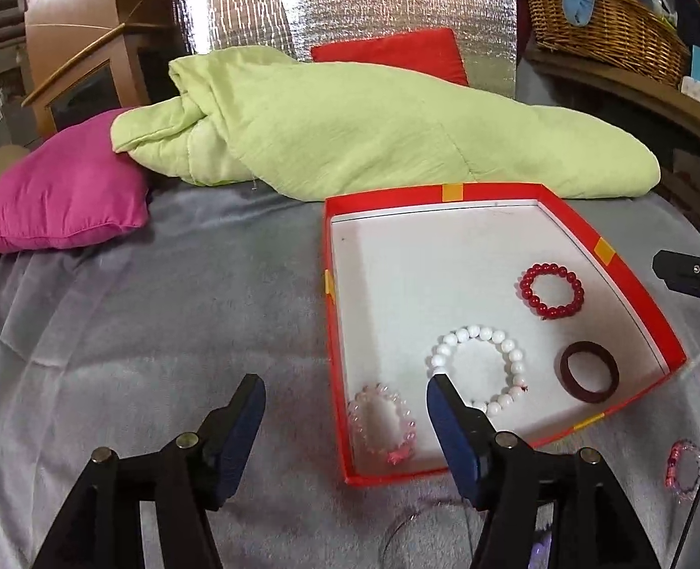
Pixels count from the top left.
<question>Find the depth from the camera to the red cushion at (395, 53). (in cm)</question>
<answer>66.9 cm</answer>
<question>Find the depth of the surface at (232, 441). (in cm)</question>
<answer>7.7 cm</answer>
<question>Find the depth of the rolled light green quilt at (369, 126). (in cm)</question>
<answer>32.1 cm</answer>
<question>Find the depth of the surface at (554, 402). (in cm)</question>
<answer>15.8 cm</answer>
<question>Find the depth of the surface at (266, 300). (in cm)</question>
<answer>26.2 cm</answer>
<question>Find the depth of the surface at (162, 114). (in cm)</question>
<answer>31.3 cm</answer>
